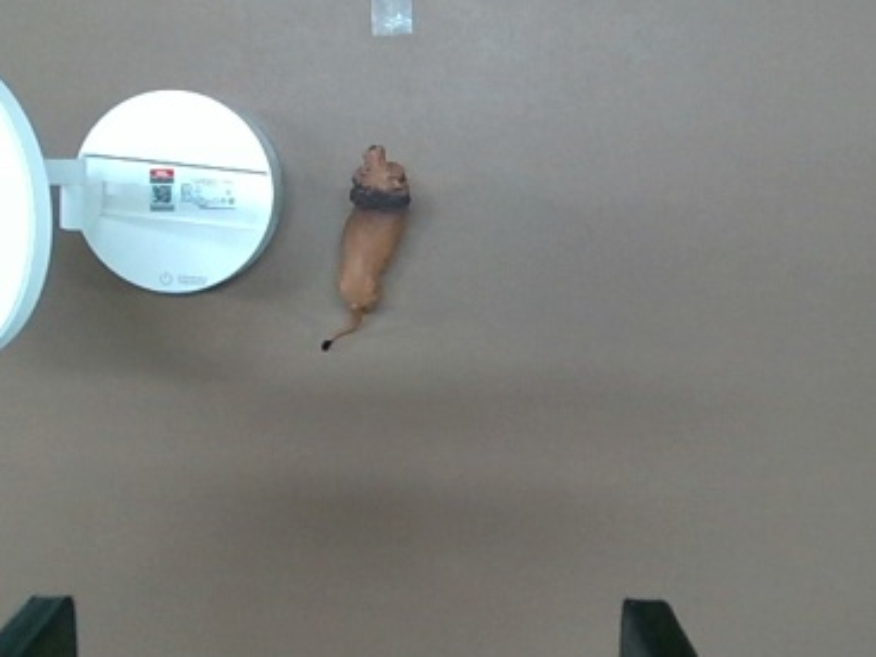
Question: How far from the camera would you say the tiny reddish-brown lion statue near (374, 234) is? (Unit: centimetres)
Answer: 50.7

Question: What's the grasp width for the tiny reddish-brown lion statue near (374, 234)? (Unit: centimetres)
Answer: 3.2

